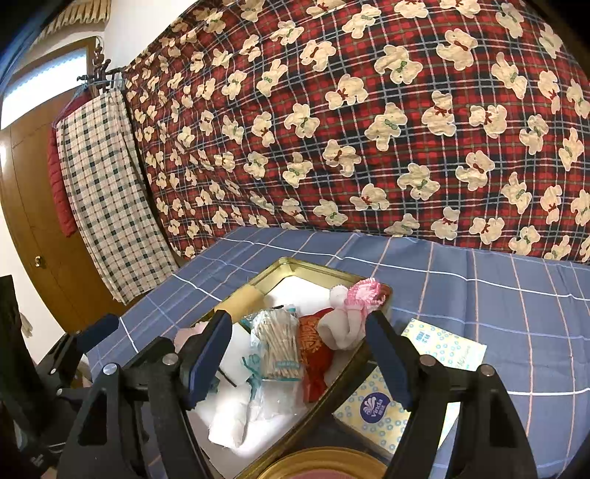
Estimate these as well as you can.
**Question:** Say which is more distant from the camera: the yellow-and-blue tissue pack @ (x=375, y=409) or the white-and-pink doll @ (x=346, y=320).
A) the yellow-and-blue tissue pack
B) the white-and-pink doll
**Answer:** B) the white-and-pink doll

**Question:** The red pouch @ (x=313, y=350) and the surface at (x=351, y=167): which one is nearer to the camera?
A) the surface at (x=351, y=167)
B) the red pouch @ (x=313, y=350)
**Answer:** B) the red pouch @ (x=313, y=350)

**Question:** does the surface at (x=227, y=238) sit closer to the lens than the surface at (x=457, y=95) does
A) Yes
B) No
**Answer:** B) No

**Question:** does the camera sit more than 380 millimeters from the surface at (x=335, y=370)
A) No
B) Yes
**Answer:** A) No

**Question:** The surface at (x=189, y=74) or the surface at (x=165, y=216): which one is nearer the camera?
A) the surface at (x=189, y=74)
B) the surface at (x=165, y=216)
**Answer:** A) the surface at (x=189, y=74)

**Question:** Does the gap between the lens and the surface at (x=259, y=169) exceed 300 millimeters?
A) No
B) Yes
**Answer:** B) Yes

